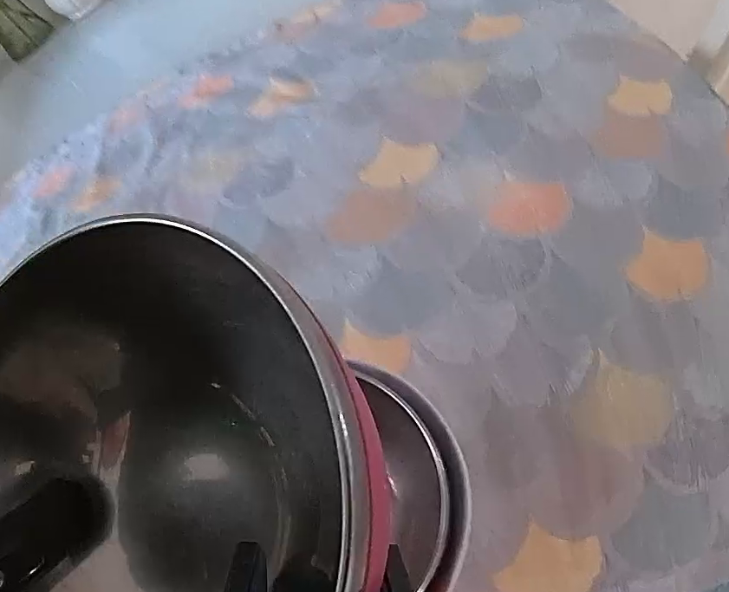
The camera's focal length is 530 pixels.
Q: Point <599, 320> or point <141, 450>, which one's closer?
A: point <141, 450>
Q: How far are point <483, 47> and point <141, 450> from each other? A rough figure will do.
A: about 40 cm
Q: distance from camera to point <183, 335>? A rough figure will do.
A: about 13 cm
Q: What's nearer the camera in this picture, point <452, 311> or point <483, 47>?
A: point <452, 311>
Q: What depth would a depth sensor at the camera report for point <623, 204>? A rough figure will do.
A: about 31 cm
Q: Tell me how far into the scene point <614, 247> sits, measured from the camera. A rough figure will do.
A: about 29 cm
